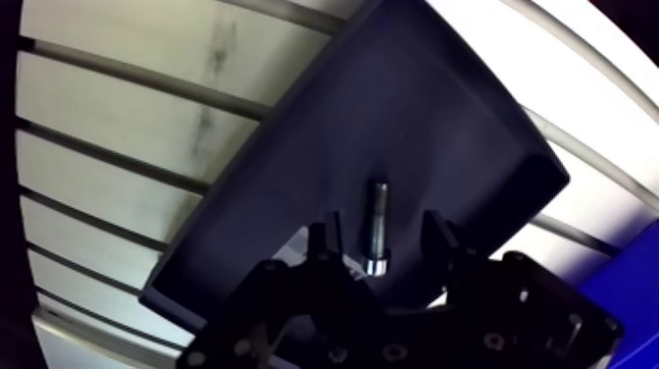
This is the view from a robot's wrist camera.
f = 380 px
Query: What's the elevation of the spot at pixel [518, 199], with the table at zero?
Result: Relative to the table, the height of the spot at pixel [518, 199] is 0.019 metres.
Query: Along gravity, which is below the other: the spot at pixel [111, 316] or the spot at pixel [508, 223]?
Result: The one that's lower is the spot at pixel [111, 316].
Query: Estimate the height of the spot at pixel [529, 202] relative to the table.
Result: Measured up from the table, the spot at pixel [529, 202] is at 0.024 metres.
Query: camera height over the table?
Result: The camera is 0.168 metres above the table.
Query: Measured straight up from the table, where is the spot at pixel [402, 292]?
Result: Relative to the table, the height of the spot at pixel [402, 292] is 0.016 metres.
